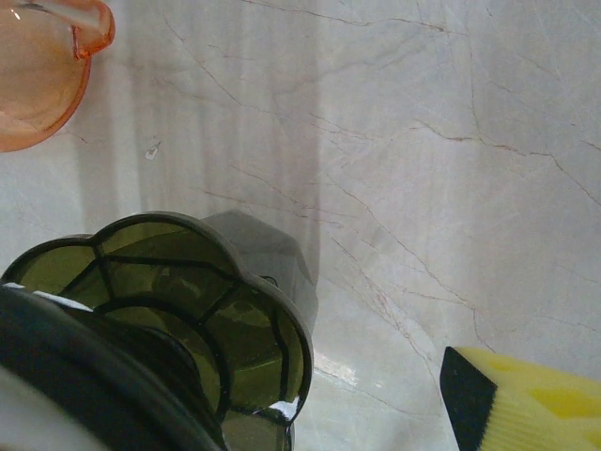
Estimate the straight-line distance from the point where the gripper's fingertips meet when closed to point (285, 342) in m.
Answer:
0.008

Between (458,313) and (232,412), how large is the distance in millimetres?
143

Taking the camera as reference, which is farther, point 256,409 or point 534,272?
point 534,272

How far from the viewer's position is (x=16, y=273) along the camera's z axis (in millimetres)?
103

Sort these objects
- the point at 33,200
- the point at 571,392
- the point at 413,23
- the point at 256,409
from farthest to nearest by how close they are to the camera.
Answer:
the point at 33,200 > the point at 413,23 > the point at 256,409 > the point at 571,392

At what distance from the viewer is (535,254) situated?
0.619ft

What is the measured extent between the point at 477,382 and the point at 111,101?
208 mm

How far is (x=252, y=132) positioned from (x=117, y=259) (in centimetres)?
11.1

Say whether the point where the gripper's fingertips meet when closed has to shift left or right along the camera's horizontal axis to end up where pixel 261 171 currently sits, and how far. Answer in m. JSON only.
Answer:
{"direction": "left", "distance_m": 0.020}

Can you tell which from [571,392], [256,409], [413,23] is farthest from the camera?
[413,23]

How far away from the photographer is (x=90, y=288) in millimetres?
103

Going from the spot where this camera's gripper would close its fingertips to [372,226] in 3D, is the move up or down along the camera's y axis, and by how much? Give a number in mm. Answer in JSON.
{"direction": "up", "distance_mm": 35}

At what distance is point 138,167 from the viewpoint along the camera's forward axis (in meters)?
0.20

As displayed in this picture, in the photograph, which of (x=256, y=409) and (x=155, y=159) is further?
(x=155, y=159)

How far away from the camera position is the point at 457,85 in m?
0.18

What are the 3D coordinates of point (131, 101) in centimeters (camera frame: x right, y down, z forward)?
(-8.8, -6.7, 19.5)

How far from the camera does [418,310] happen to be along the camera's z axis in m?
0.20

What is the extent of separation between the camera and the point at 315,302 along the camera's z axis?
0.20m

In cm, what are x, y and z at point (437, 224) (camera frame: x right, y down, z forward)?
(7.3, -0.1, 19.1)

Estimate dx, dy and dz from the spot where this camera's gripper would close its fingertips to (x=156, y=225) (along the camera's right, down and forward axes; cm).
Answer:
(-4.0, -3.5, 0.8)

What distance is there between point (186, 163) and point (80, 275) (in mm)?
105

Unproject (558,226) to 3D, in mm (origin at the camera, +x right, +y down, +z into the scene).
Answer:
(134, 0, 186)

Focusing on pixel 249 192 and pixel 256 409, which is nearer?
pixel 256 409

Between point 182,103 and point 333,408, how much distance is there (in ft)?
0.61

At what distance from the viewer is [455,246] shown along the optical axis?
19.1 cm

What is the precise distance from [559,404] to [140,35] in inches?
8.80

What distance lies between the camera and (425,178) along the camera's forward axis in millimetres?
189
